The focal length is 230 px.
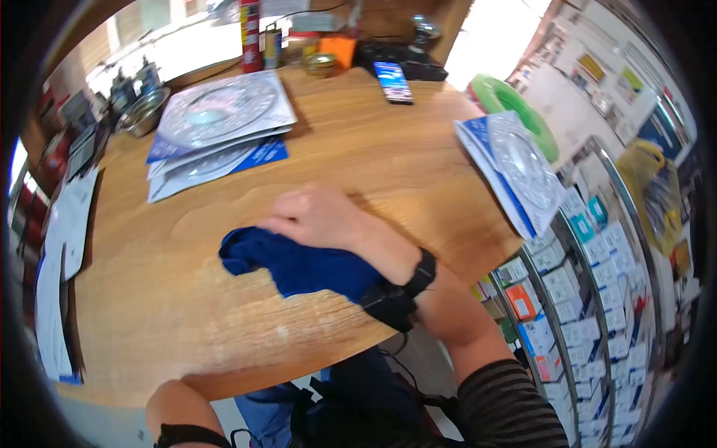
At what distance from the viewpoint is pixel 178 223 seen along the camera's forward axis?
27.7cm

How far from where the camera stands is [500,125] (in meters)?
0.428

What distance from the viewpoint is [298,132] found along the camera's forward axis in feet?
1.326

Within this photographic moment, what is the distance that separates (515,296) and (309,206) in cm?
94.6

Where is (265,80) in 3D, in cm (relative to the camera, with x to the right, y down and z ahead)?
(-21.5, -33.2, 41.3)

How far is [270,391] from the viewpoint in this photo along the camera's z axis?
40.1 centimetres

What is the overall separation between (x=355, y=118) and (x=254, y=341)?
1.455ft

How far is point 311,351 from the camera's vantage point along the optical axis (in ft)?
0.801

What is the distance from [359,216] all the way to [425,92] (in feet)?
2.074

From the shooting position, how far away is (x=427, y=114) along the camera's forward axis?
0.521 m

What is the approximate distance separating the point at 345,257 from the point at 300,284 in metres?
0.066

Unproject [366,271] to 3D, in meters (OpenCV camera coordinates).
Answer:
(0.008, 0.058, 0.287)

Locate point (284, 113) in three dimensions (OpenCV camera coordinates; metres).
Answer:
(-0.134, -0.199, 0.358)

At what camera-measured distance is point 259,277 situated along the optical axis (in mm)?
270

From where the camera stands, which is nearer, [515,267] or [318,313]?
[318,313]

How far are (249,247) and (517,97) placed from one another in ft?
4.163

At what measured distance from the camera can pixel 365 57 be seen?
22.39 inches

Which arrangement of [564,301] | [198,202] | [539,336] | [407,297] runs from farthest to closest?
[539,336] > [564,301] > [198,202] > [407,297]

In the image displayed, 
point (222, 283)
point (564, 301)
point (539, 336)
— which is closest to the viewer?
point (222, 283)

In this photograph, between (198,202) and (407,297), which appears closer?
(407,297)

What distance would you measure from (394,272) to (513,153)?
386 mm

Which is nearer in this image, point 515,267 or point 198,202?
point 198,202

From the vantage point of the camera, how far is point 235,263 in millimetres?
262
